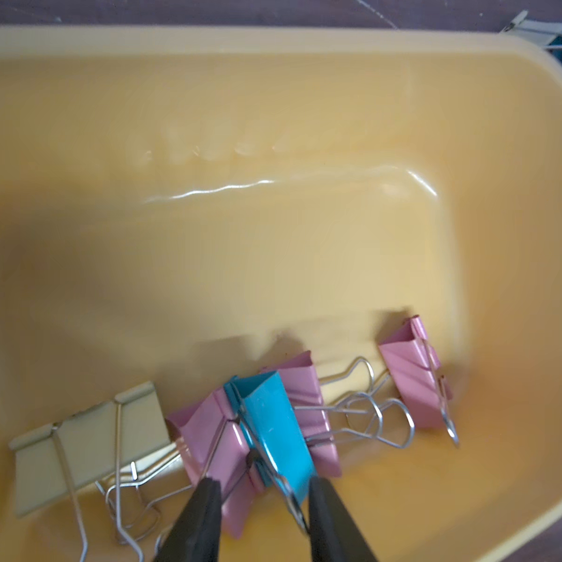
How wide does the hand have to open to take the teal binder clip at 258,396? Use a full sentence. The teal binder clip at 258,396 is approximately 21 mm in width.
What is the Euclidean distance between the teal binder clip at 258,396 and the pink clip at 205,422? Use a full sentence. The distance of the teal binder clip at 258,396 from the pink clip at 205,422 is about 24 mm.
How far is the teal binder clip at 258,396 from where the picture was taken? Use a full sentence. The distance from the camera to the teal binder clip at 258,396 comes out to 128 mm.
